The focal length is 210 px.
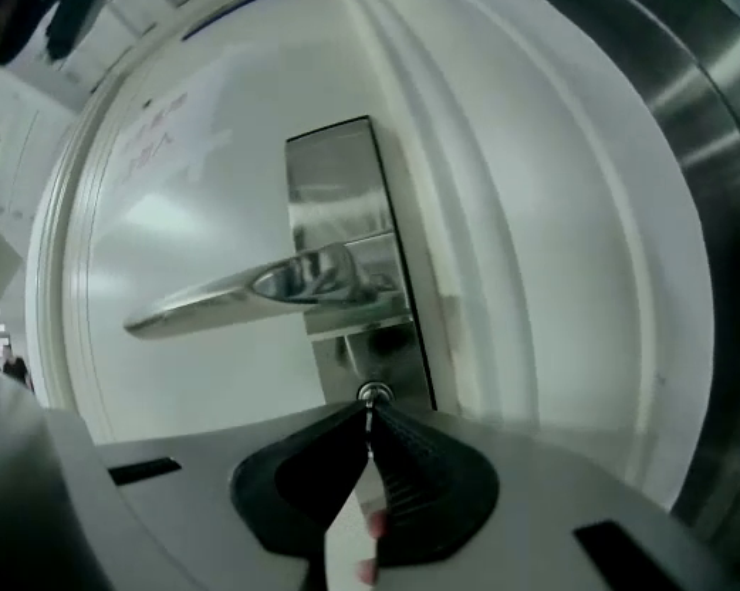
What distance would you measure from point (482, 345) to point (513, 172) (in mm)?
93

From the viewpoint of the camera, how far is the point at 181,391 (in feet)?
0.51

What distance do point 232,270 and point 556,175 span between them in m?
0.22

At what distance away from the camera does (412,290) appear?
0.13m

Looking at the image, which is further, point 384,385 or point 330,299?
point 384,385

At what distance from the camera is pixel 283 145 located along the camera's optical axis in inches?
5.90

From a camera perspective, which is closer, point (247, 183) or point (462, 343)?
point (462, 343)

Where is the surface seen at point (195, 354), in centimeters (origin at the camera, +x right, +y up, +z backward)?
(-15.2, -5.1, -15.4)

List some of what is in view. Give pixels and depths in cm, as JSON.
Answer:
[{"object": "lock cylinder", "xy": [374, 394], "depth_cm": 12.1}, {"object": "steel lever handle", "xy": [249, 290], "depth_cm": 7.2}]

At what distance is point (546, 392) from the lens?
3.42 inches

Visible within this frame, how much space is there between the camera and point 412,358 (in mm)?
121

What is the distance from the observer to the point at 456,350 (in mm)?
115

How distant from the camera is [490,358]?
0.10 metres

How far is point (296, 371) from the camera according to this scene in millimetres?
140

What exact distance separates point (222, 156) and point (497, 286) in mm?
245

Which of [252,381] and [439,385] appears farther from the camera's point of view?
[252,381]

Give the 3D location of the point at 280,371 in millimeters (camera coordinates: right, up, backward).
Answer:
(-64, -54, -142)
